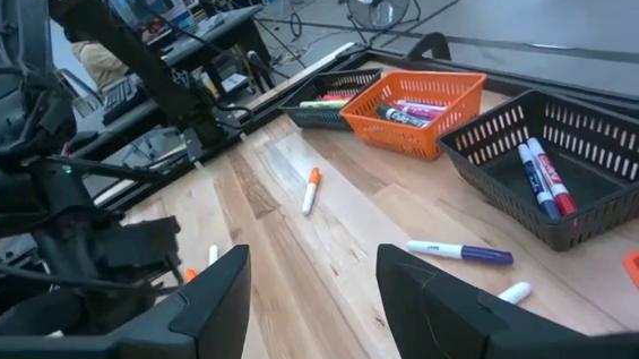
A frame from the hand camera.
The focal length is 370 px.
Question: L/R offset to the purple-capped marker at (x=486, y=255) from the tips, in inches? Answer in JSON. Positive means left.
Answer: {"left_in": -6.3}

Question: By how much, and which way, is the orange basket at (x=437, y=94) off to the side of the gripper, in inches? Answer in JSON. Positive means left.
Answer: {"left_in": -7.8}

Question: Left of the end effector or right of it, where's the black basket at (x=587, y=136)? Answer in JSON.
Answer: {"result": "right"}

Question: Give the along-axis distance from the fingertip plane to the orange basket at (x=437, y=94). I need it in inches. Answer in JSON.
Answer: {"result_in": 15.8}

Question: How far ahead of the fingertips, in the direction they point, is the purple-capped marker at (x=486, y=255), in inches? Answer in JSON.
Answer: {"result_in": 6.5}

